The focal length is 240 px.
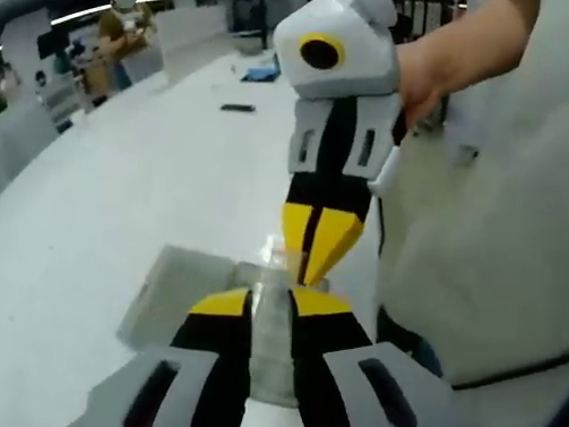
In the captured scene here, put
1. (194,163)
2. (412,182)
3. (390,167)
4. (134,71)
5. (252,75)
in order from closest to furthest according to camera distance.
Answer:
(390,167) < (194,163) < (252,75) < (134,71) < (412,182)

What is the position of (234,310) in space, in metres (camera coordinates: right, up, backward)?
(-0.019, -0.040, -0.090)

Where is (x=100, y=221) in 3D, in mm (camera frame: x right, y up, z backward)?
(-366, -27, -378)

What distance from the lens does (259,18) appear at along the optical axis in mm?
1479

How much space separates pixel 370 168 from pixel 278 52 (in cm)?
9.3

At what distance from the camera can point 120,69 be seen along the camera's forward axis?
1004 millimetres

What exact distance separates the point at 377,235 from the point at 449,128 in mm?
2710

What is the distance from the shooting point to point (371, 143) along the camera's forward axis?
0.142m

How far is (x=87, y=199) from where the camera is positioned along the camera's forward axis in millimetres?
416

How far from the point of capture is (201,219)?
401mm

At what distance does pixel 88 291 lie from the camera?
28.1 centimetres

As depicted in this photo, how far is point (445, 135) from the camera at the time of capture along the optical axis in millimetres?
2184

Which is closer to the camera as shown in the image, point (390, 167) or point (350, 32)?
point (350, 32)

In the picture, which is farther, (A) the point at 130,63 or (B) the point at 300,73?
(A) the point at 130,63

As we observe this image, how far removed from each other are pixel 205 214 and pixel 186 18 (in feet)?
3.669

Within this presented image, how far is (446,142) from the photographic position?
2.083 meters

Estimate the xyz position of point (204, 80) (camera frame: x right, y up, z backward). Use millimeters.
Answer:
(-364, 602, -936)

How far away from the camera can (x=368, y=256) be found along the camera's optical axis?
361 millimetres

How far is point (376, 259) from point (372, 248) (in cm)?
2.1

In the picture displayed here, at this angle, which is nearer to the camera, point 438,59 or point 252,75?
point 438,59

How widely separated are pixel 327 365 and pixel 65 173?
790 mm

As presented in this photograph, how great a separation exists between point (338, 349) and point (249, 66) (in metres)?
1.335

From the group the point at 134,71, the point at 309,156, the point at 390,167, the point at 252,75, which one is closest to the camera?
the point at 390,167
